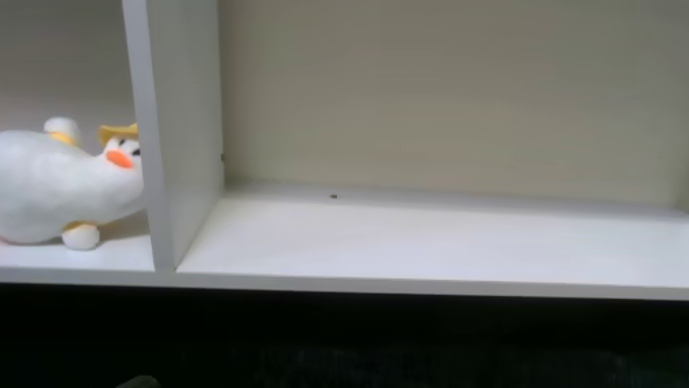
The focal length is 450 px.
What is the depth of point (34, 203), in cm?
28.8
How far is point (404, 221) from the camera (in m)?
0.415
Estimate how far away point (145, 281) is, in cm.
29.9
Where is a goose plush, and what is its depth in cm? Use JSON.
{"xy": [47, 191], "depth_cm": 28.7}
